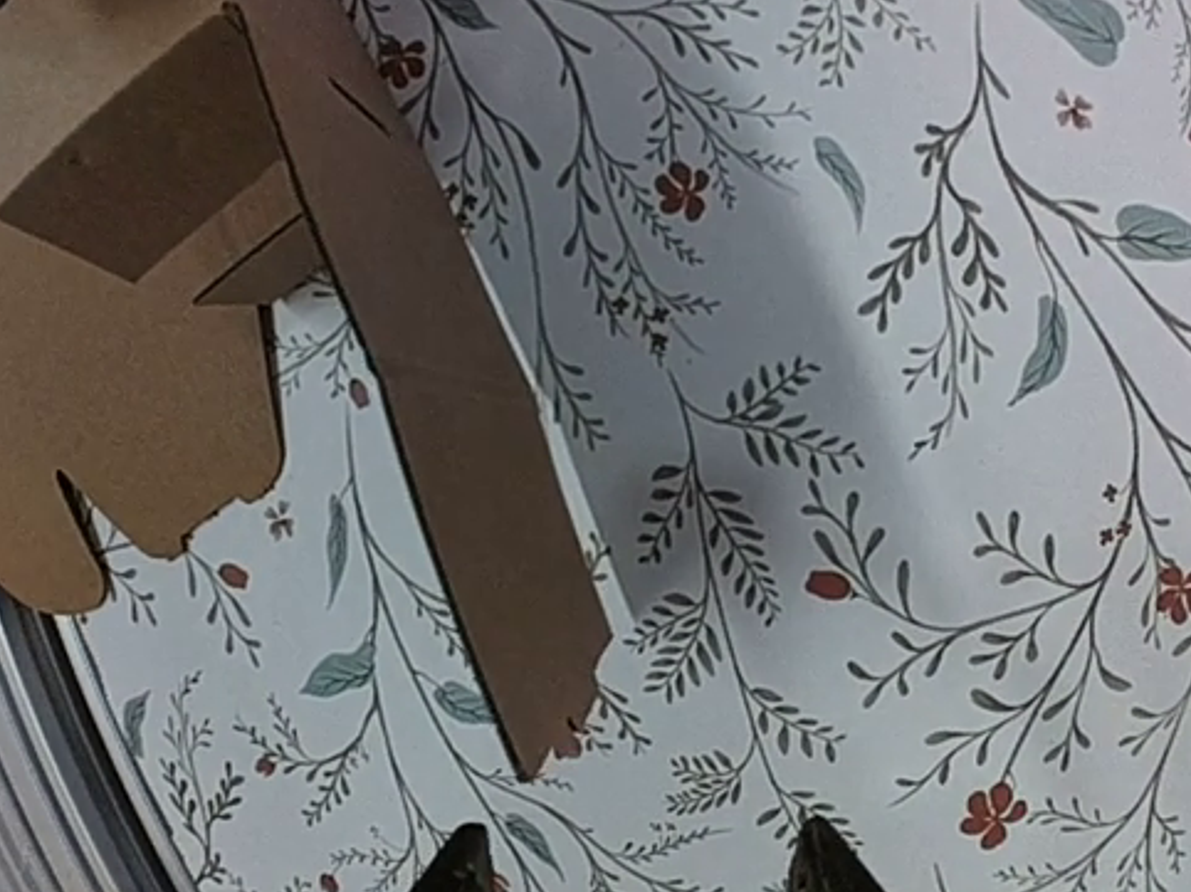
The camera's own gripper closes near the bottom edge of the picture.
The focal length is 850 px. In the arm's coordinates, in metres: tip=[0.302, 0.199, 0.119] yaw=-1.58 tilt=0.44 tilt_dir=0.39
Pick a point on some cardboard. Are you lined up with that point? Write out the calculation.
Cardboard: at (191, 127)
Spot straight below the gripper: (720, 624)
Offset right in the picture ≈ -0.082 m
Offset up in the picture ≈ 0.105 m
Picture right, in the arm's axes = (cos(yaw), sin(yaw)) = (cos(-1.58), sin(-1.58)) = (-0.009, -1.000)
Picture up, in the arm's axes = (-sin(yaw), cos(yaw)) = (1.000, -0.009)
Move = offset right × picture right + offset up × picture up = -0.082 × (-0.009, -1.000) + 0.105 × (1.000, -0.009) = (0.106, 0.081) m
Goal = tip + move = (0.302, 0.199) + (0.106, 0.081) = (0.408, 0.280) m
Length of the move = √(0.106² + 0.081²) = 0.133 m
Lined up (within 0.02 m)? 0.133 ≥ 0.02, so no
